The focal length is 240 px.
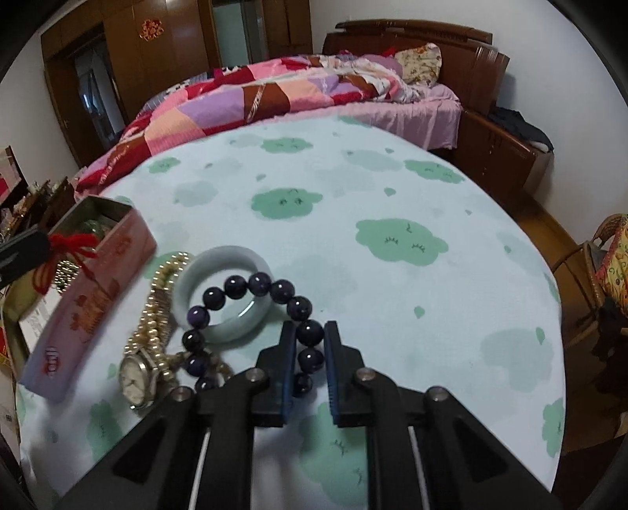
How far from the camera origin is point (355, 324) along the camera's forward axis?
5.39 inches

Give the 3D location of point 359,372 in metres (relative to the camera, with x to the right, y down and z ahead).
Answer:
(0.018, 0.036, 0.076)

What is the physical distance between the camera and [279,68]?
91.2cm

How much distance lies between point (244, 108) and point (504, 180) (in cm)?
131.8

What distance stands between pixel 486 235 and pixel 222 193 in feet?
0.831

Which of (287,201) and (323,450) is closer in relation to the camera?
(323,450)

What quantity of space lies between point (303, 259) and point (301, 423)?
108mm

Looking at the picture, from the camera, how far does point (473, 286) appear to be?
13.7cm

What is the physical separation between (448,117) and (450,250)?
4.373ft

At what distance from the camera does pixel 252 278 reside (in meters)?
0.133

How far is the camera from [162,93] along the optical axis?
1266 millimetres

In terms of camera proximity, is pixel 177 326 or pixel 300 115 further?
pixel 300 115

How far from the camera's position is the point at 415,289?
144mm

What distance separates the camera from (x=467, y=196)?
0.191 metres

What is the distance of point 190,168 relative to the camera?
10.86 inches

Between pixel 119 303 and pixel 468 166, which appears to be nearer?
pixel 119 303

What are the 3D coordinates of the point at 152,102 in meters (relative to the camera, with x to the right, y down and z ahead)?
(-1.145, -1.227, 1.188)

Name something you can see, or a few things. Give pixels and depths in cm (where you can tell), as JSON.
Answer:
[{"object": "pearl strand", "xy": [161, 302]}, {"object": "purple bead bracelet", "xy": [258, 283]}, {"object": "pale jade bangle", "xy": [241, 325]}, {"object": "open tin box", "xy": [90, 297]}, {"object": "red cord", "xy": [66, 243]}, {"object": "watch", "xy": [135, 376], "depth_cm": 10.5}]
